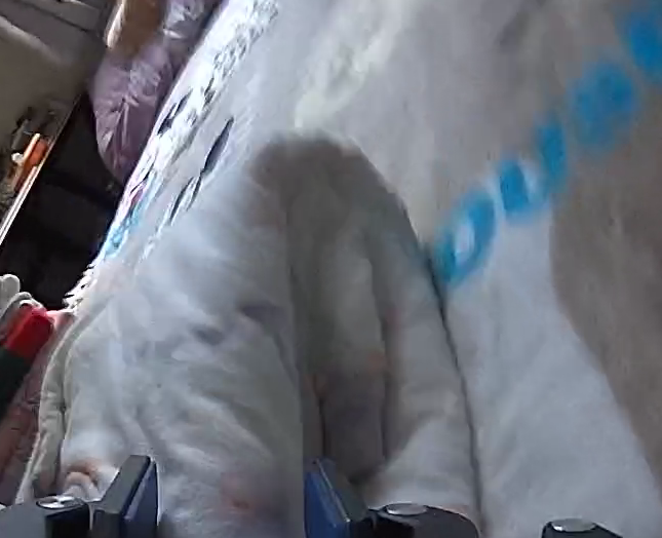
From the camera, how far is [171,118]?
1237mm

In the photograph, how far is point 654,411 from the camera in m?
0.138

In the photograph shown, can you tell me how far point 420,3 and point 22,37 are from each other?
1750mm

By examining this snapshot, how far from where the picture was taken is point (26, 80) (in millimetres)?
2038

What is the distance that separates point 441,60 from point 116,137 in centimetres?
151.1

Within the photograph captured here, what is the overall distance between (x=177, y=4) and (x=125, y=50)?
0.728 ft

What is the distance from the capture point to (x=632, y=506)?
131mm

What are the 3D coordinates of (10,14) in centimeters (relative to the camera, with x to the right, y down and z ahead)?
(-83.3, -68.8, 182.5)

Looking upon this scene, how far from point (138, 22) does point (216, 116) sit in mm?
907

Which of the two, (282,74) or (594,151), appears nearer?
(594,151)

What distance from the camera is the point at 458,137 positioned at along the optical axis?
273mm

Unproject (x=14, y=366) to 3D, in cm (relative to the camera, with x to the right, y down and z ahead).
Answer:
(-30.8, 9.4, 69.8)

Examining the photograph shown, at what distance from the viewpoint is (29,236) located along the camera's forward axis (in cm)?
233.3

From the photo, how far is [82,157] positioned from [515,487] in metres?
2.172

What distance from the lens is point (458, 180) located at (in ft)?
0.846

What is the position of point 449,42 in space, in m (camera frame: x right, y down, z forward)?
(0.054, -0.100, 0.325)

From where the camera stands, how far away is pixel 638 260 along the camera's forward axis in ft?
0.528

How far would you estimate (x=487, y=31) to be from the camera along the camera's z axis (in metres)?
0.294

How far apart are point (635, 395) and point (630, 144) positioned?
68 millimetres
